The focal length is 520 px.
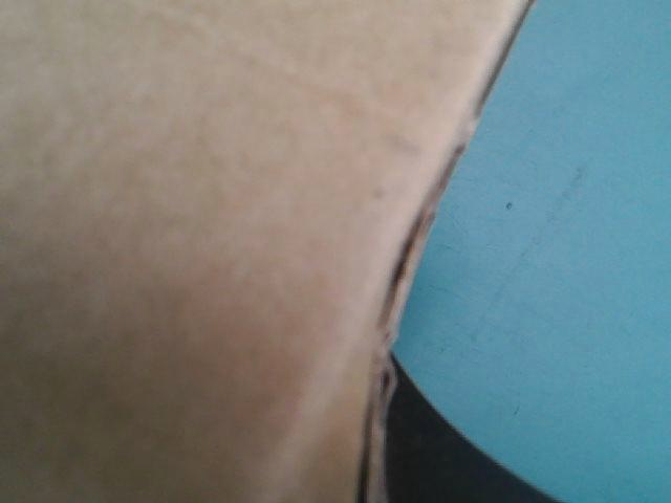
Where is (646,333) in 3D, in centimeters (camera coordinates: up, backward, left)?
(-5.3, -26.1, -15.6)

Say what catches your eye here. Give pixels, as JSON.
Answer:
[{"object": "board", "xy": [190, 241]}]

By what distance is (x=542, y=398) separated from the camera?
264mm

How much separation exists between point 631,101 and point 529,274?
0.101m

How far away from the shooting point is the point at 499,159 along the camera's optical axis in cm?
26.7

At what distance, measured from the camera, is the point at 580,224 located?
0.264 m

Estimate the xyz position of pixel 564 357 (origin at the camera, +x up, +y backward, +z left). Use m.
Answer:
(-0.066, -0.263, -0.116)

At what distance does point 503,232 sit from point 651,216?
7.2 centimetres

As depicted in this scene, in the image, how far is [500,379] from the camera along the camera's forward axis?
265mm

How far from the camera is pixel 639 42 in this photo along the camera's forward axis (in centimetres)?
26.4

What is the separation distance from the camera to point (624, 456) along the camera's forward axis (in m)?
0.261

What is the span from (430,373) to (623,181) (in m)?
0.137

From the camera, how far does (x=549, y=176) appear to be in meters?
0.266

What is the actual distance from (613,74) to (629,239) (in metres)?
0.084

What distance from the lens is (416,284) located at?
268 mm
